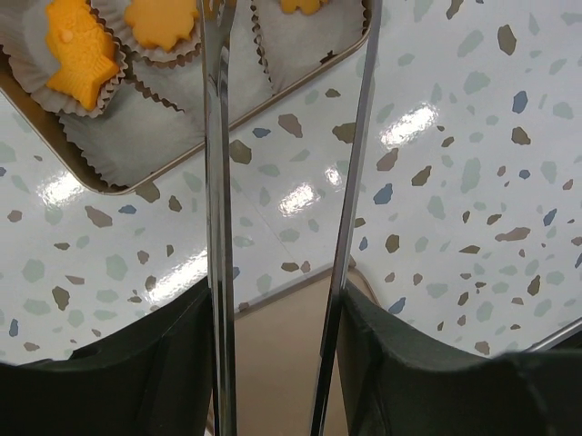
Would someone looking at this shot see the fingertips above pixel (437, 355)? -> yes
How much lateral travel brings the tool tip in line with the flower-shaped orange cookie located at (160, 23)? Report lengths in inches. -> left: 2.7
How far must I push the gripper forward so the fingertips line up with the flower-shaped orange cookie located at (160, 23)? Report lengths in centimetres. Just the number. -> 13.8
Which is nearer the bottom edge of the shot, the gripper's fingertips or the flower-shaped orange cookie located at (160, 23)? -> the gripper's fingertips
